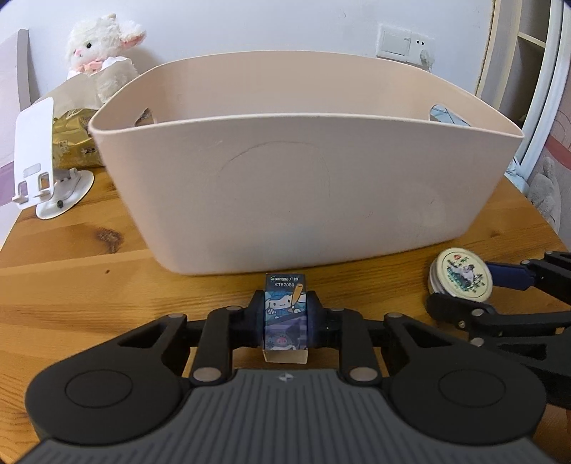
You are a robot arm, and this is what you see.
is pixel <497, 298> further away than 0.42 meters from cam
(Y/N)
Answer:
N
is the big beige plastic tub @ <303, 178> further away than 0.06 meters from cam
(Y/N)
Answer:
Y
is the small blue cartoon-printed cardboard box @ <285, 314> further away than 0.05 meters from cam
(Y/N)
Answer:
Y
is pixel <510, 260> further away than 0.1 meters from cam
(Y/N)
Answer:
Y
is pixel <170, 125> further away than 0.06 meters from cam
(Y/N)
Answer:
Y
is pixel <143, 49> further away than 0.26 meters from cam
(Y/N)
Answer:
Y
